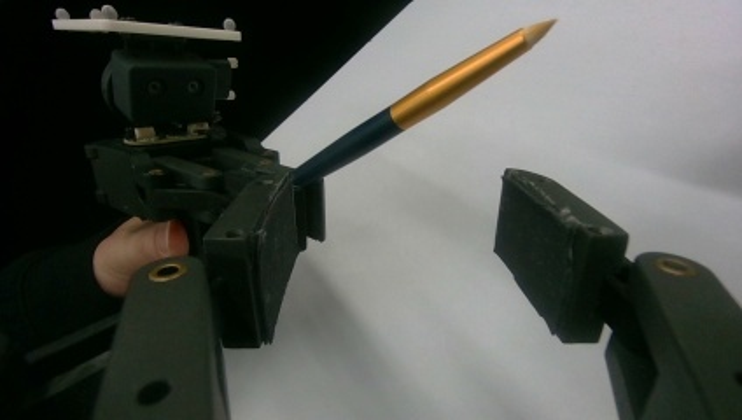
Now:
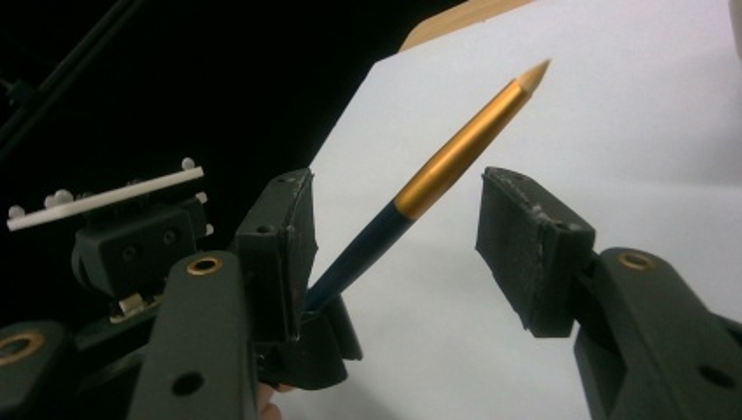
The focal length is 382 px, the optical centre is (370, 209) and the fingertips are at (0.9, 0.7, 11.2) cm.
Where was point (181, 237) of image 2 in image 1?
[203, 90]
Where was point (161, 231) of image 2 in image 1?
[188, 79]
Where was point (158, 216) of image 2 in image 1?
[189, 63]
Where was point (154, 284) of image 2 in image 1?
[167, 124]
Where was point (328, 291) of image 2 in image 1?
[311, 173]
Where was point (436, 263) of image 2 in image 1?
[426, 195]
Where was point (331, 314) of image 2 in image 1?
[309, 192]
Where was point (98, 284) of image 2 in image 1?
[121, 106]
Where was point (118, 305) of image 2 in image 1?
[133, 131]
